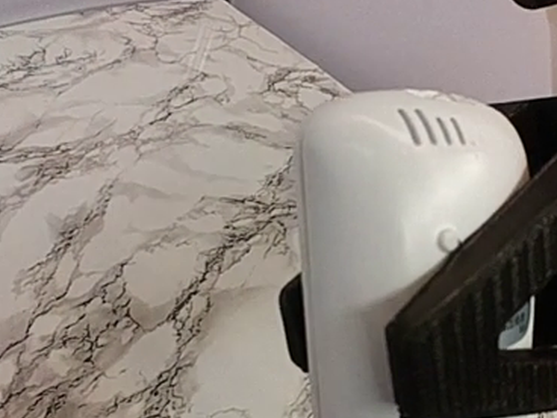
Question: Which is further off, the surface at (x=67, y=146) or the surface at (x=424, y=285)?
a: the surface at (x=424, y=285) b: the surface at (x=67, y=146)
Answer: b

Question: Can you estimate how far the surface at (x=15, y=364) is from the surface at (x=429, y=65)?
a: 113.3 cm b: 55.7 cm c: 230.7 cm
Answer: b

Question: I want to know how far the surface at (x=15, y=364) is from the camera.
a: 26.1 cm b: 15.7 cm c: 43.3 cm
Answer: a

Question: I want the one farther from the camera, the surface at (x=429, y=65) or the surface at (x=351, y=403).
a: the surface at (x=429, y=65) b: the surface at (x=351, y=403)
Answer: a

